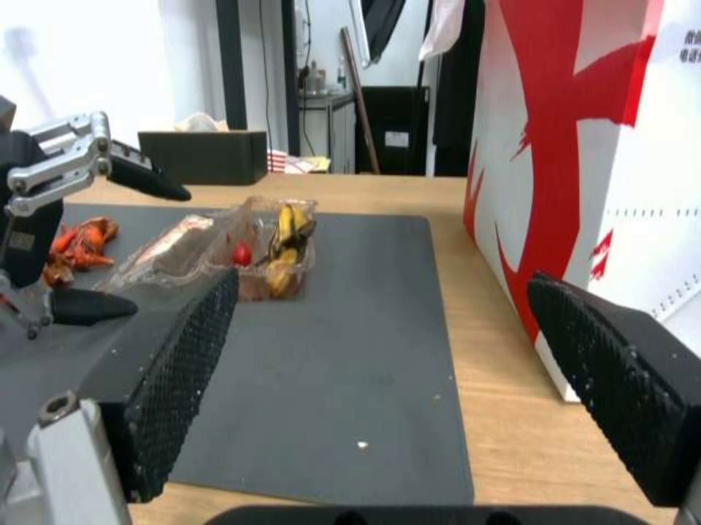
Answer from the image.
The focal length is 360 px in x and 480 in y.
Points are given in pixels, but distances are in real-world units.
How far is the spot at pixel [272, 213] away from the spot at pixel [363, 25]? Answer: 838 mm.
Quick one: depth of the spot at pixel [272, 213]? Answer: 502 mm.
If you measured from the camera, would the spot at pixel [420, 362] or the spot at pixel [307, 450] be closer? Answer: The spot at pixel [307, 450].
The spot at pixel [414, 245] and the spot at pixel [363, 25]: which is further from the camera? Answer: The spot at pixel [363, 25].
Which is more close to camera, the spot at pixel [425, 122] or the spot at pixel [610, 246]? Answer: The spot at pixel [610, 246].
